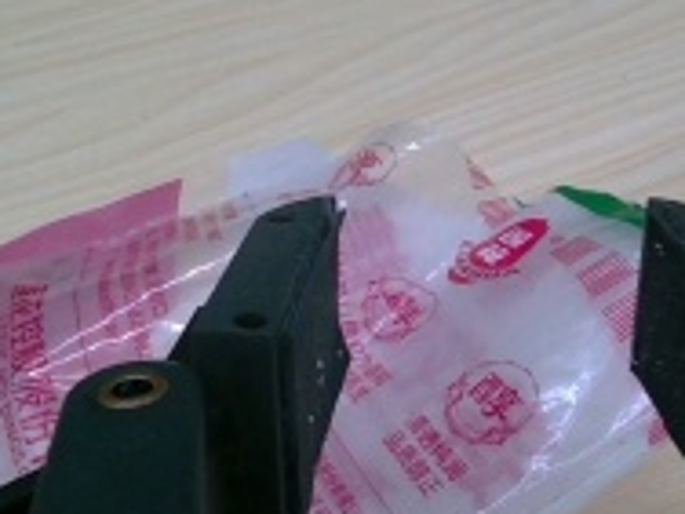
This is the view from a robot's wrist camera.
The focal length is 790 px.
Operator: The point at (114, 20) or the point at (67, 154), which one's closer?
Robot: The point at (67, 154)
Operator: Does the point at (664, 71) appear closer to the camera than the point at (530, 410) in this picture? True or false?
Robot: False
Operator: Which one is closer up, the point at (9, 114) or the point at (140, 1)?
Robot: The point at (9, 114)
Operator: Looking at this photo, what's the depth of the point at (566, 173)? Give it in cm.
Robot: Approx. 26.4 centimetres
